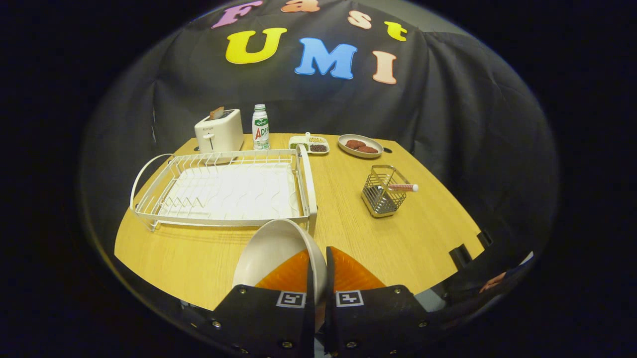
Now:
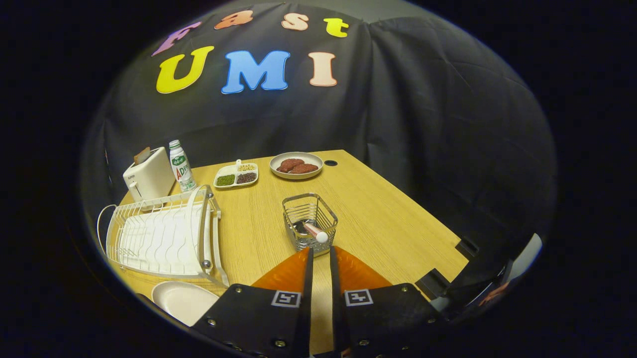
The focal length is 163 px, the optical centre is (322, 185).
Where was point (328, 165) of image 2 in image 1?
[385, 151]
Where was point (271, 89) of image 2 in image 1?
[338, 77]
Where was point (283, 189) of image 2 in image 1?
[351, 162]
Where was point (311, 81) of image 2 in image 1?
[374, 77]
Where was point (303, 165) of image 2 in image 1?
[366, 147]
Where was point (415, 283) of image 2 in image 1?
[448, 249]
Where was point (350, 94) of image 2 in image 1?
[406, 94]
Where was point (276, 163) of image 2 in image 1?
[343, 141]
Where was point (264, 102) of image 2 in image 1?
[330, 87]
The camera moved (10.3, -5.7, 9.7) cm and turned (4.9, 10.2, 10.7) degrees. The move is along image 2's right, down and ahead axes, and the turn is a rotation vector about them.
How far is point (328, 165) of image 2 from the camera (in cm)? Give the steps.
Same point in image 1: (385, 151)
Lens distortion: too large to triangulate
Depth by eye ≈ 60.7 cm
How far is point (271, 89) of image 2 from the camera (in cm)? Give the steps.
Same point in image 1: (338, 77)
Lens distortion: too large to triangulate
Depth by eye ≈ 67.2 cm
